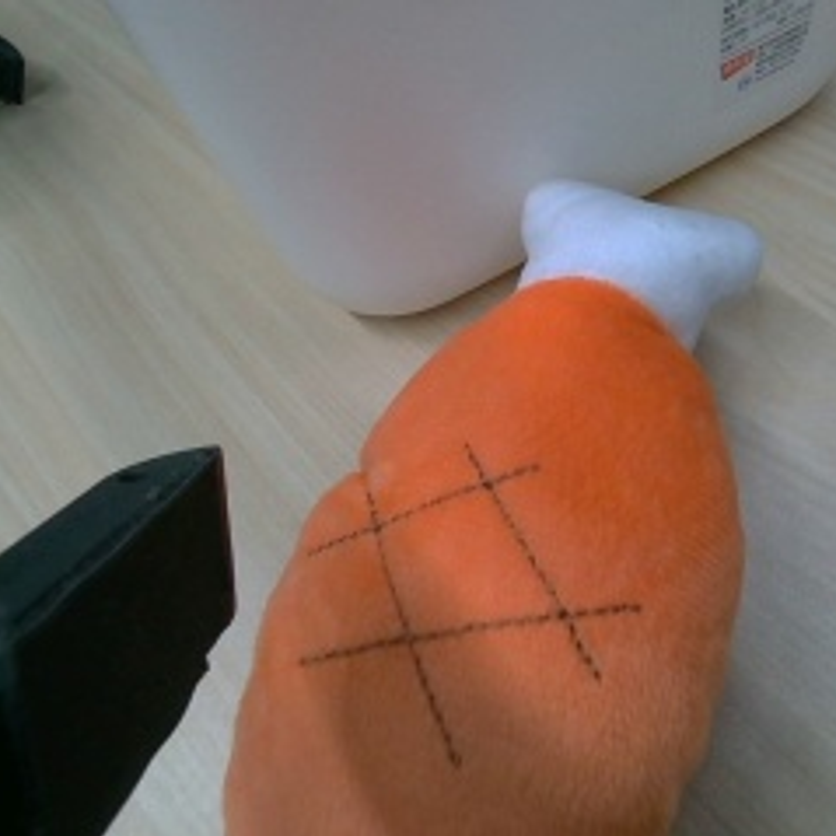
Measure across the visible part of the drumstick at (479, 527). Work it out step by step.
Actual size ≈ 6.7 cm
Opposite edges: (330, 492), (739, 589)
Size in pixels = √((739 − 330)² + (589 − 492)²) = 420 px
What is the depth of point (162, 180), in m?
0.260
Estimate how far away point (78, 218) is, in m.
0.257
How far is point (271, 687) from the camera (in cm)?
11.0
